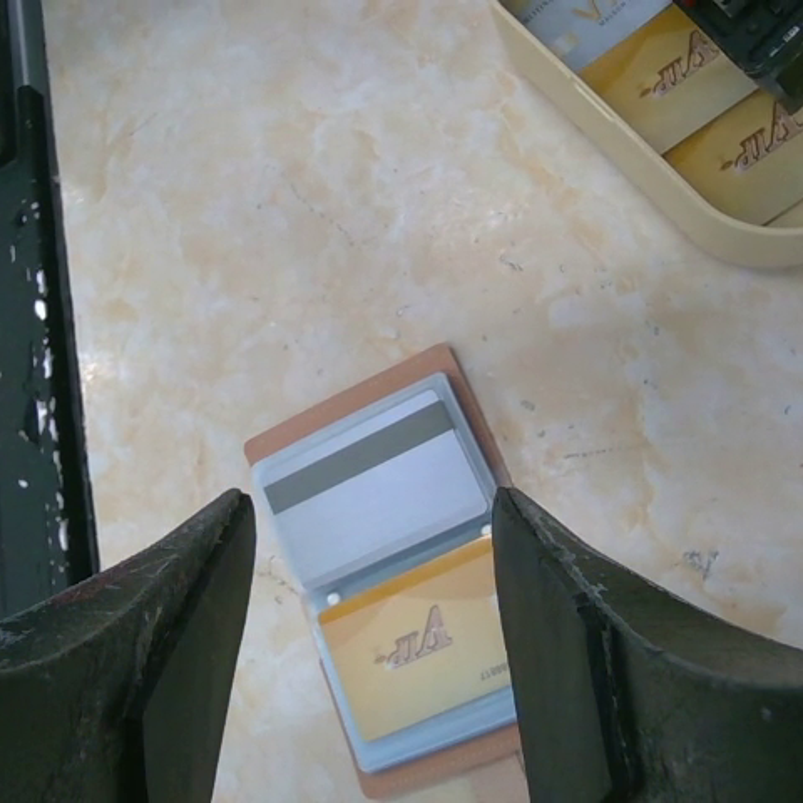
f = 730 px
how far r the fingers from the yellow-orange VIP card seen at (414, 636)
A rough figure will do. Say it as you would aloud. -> Fifteen centimetres.
